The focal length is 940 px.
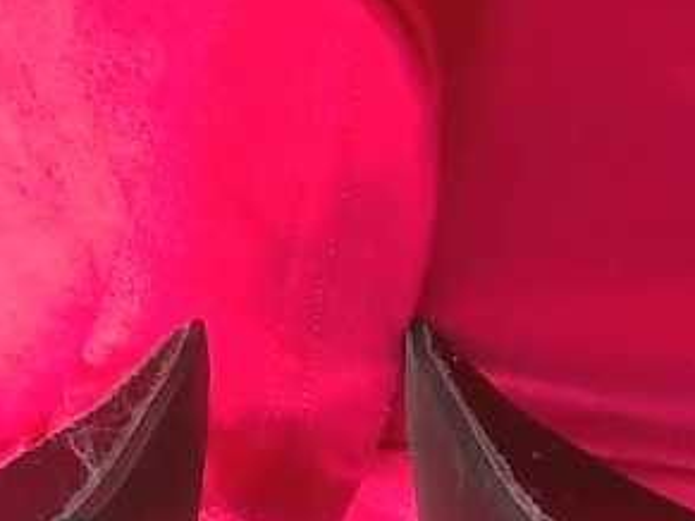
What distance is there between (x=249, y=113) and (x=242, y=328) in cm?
3.5

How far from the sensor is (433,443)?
0.118m

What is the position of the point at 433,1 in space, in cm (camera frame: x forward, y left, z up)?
(12.4, -1.1, 3.5)

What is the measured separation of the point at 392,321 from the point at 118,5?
0.219 feet

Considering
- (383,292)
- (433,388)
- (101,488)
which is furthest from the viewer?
(383,292)

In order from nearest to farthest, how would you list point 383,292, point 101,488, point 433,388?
1. point 101,488
2. point 433,388
3. point 383,292

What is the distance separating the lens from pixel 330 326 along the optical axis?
0.145 metres

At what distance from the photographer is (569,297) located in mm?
132

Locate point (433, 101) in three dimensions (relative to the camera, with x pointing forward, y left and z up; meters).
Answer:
(0.126, -0.012, 0.022)

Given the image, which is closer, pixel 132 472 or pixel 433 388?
pixel 132 472

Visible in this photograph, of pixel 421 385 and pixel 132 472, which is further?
pixel 421 385

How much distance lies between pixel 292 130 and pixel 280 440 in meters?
0.052

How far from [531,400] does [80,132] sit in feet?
0.292

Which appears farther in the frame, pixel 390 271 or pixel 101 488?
pixel 390 271

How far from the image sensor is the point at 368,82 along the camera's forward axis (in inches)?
5.10

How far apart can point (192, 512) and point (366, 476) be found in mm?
46

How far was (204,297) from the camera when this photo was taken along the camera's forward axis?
0.507ft

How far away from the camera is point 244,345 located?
15.3 centimetres

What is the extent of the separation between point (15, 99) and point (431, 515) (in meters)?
0.105

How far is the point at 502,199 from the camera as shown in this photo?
13.1 centimetres

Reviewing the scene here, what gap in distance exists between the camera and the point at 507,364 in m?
0.140

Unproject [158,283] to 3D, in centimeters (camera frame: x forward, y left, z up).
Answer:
(15.9, 3.2, -0.4)

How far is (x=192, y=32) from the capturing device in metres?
0.143
